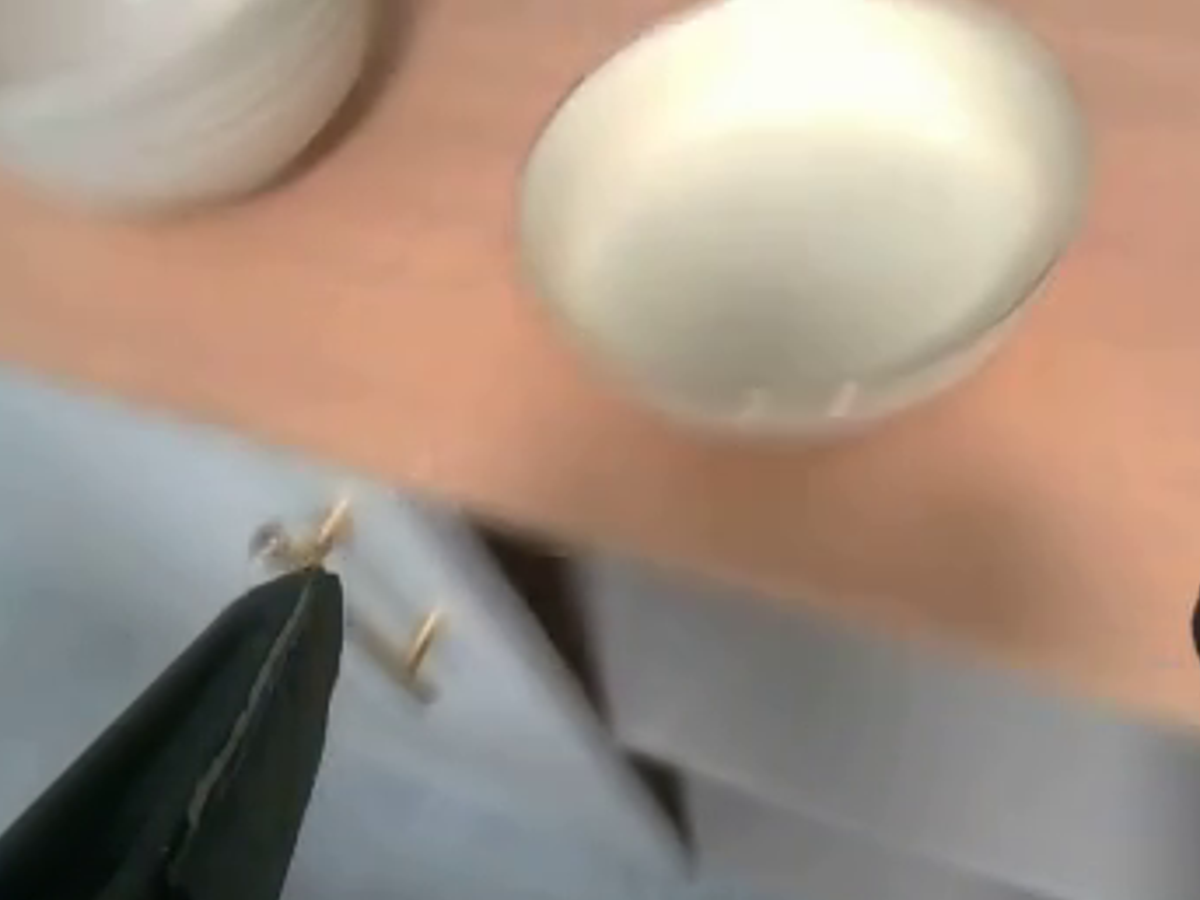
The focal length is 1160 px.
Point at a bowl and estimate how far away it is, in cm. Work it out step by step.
Pixel: (802, 201)
Edge pixels: (523, 217), (1079, 217)
Apparent span = 1079 - 523 = 556 px
Real span ~ 13.4 cm
Depth = focal length * real span / apparent span = 1160 * 13.4 / 556 = 28.0 cm
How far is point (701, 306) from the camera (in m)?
0.279
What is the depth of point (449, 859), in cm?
106.1
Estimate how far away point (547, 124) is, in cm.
29.6
